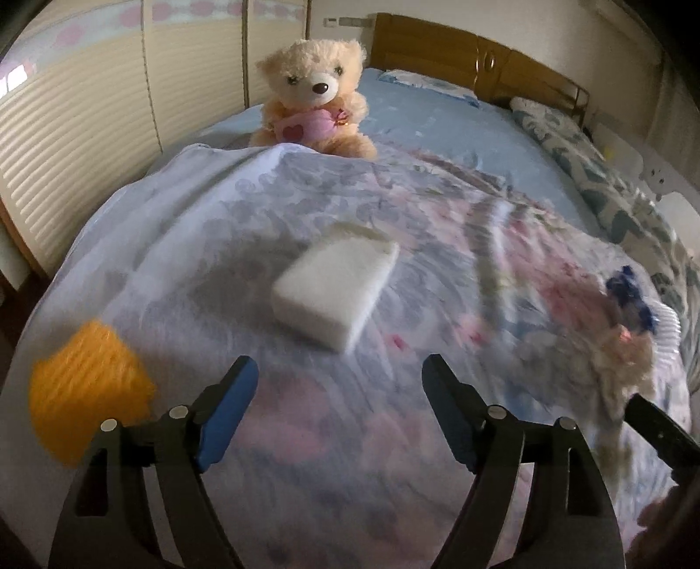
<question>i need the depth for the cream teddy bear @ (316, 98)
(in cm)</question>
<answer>Its depth is about 27.0 centimetres.</answer>
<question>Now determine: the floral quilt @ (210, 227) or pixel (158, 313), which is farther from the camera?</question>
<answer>The floral quilt @ (210, 227), by depth.</answer>
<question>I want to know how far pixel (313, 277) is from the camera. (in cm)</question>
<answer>14.1 centimetres or so.</answer>
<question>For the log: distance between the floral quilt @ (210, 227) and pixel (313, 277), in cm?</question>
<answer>They're about 12.3 centimetres apart.</answer>
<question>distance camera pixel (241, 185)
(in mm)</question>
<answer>It's 244 millimetres away.</answer>
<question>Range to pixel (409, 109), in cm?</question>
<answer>Maybe 82.0 centimetres.</answer>
